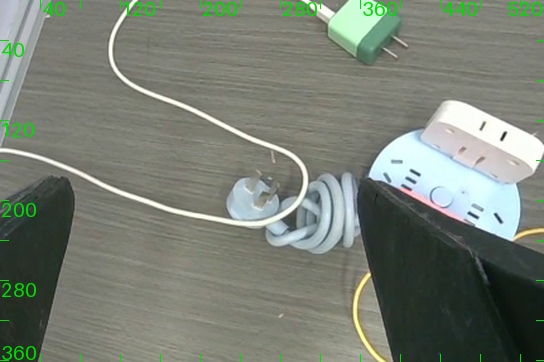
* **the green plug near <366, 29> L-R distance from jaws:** Right: 11 centimetres.
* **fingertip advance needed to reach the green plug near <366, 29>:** 22 centimetres.
